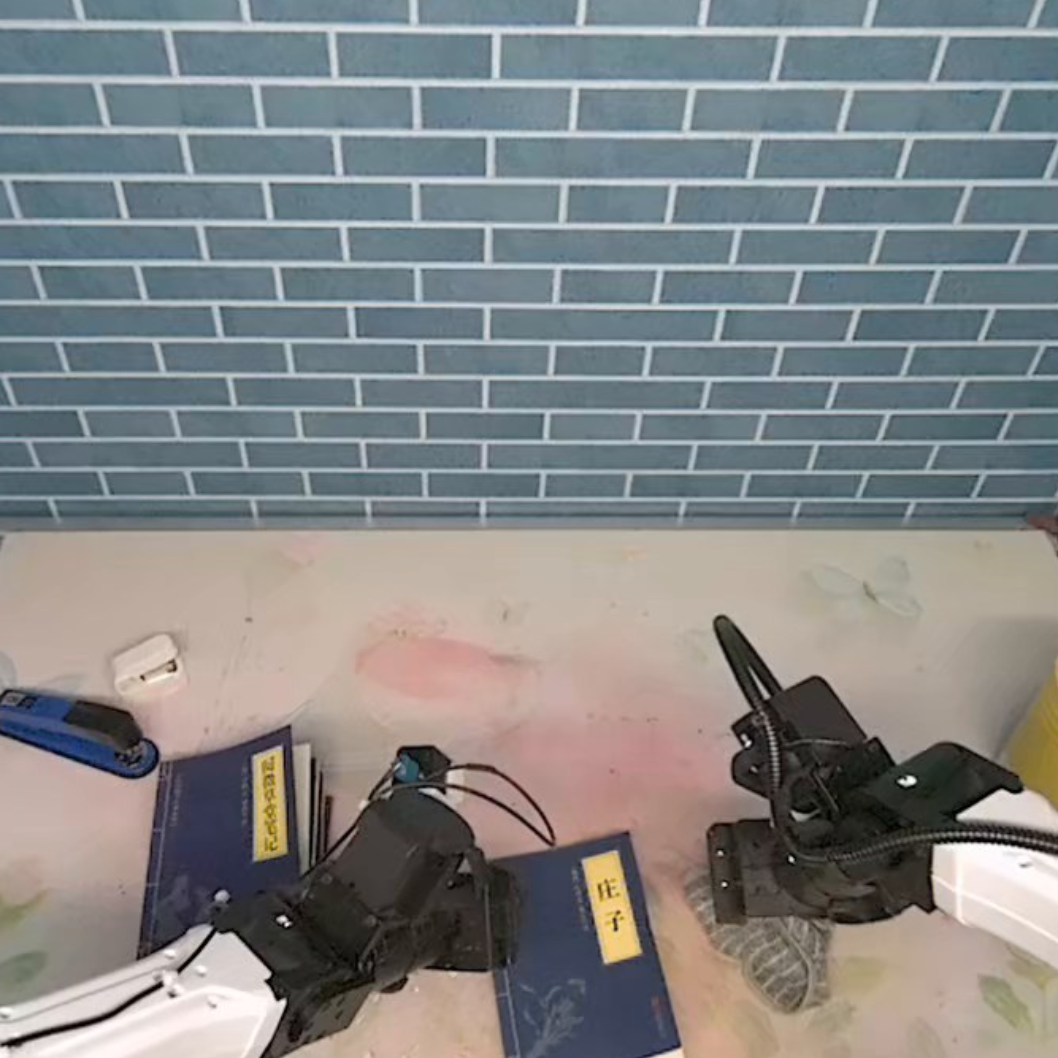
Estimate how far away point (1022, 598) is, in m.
1.201
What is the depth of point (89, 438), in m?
1.187
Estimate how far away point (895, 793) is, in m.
0.613
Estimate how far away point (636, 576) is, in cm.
120.7
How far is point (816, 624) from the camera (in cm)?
117.1
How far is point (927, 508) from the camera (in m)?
1.265
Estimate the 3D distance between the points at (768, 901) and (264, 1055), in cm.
34.8
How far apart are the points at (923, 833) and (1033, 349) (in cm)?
71.0
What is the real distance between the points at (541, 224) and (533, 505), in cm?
33.7
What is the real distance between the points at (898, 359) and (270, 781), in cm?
70.9
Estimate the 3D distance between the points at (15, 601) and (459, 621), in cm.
45.1
